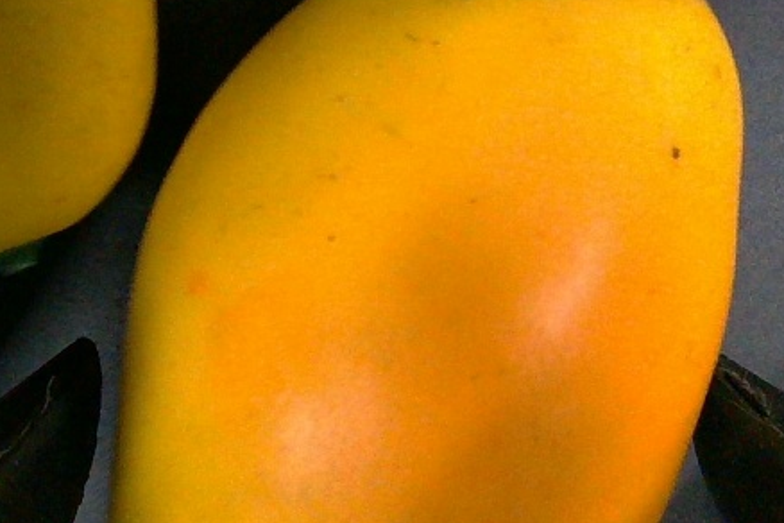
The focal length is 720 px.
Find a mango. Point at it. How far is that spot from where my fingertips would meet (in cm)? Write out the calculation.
Where the fingertips would meet: at (389, 370), depth ≈ 10.0 cm
Mango: at (441, 292), depth ≈ 5.9 cm
Forward = object depth - fingertip depth = 5.9 - 10.0 = -4.1 cm
Right of the fingertips ≈ 0.1 cm
Down from the fingertips ≈ -1.6 cm
Distance = sqrt(forward^2 + right^2 + down^2) = sqrt((-4.1)^2 + 0.1^2 + (-1.6)^2) = 4.4 cm
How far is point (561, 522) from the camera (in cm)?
6.3
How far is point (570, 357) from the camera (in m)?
0.060
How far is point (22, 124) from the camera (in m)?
0.065
